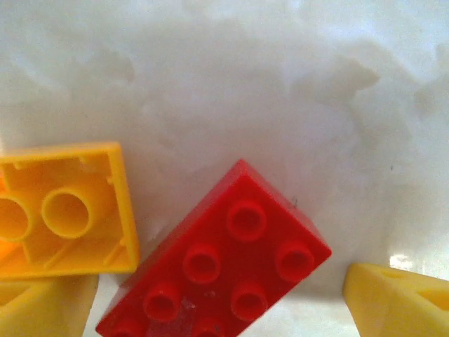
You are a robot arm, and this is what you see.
Measured left/right from the fingertips, the long red lego at column 245, row 246 sits 0.2 inches right.
Lining the jaws up with the orange-yellow lego at column 67, row 219 requires a translation of 1.6 inches left and 1.2 inches up.
Going by the hand-eye camera, the hand must shift toward the long red lego at column 245, row 246 up.
The depth of the orange-yellow lego at column 67, row 219 is 2.8 inches.
